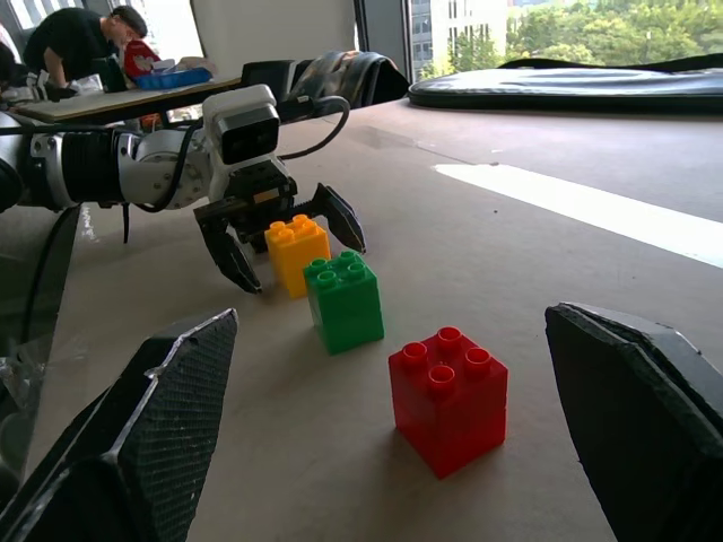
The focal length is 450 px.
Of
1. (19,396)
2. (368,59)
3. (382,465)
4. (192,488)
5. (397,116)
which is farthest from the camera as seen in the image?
(368,59)

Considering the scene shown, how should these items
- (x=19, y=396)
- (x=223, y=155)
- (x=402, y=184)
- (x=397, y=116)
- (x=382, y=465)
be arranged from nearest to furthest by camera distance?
(x=382, y=465) < (x=19, y=396) < (x=223, y=155) < (x=402, y=184) < (x=397, y=116)

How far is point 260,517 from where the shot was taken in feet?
0.518

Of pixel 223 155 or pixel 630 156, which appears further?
pixel 630 156

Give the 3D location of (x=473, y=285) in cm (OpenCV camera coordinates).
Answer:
(7.1, 0.8, 26.5)

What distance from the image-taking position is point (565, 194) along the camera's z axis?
35.7 cm

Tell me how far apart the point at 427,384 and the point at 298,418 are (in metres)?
0.071

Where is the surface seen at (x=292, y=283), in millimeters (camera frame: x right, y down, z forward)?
(-39, 8, 281)

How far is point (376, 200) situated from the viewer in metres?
0.405

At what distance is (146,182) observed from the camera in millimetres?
362

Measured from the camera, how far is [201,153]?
360 mm

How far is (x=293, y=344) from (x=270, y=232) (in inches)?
3.06

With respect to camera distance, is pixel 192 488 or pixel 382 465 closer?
pixel 192 488

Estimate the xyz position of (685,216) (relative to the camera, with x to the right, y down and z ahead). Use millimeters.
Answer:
(222, -38, 296)

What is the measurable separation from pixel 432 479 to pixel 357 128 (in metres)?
0.616

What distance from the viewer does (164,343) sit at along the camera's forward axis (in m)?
0.076

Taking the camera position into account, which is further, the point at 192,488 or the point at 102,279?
the point at 102,279

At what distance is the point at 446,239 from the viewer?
1.048 ft

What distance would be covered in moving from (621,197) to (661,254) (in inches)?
3.62

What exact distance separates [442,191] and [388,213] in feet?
0.209

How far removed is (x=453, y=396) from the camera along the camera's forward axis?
148mm

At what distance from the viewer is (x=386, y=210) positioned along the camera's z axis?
37.9cm

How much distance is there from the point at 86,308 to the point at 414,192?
10.99 inches
